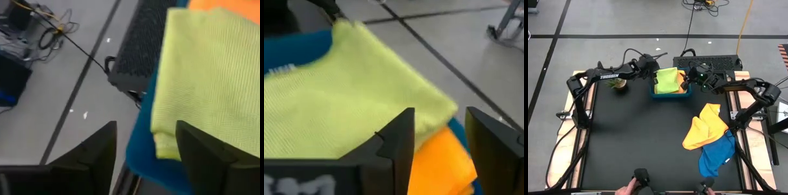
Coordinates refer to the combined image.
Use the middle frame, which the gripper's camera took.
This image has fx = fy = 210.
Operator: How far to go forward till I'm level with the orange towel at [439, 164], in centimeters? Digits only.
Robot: 3.9
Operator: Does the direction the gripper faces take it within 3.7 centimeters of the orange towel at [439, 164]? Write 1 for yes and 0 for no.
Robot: 0
